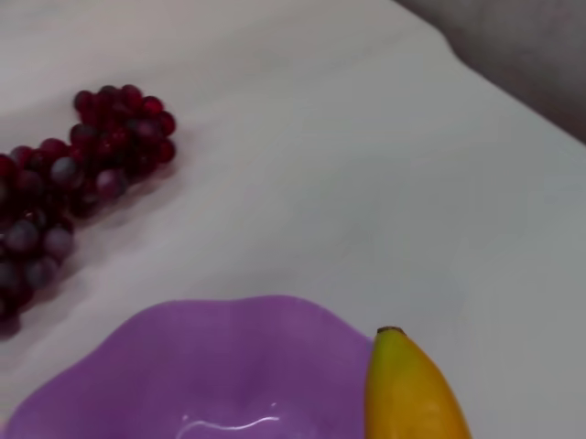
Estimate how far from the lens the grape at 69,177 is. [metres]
0.336
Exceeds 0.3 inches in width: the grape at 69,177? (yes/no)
yes
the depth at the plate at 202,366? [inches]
11.4
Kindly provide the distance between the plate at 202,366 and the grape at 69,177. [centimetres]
14.3
